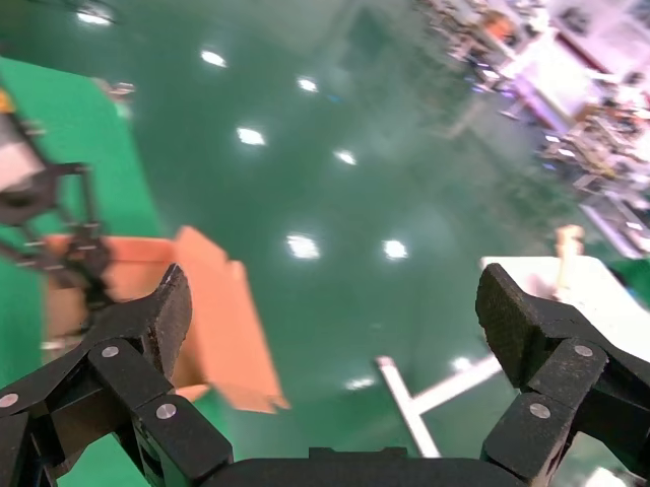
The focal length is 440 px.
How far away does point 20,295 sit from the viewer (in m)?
0.646

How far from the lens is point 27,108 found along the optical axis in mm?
903

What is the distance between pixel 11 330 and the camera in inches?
23.85

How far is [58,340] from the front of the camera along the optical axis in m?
0.613

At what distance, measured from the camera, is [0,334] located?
592 millimetres

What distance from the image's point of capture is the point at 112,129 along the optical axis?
1009mm
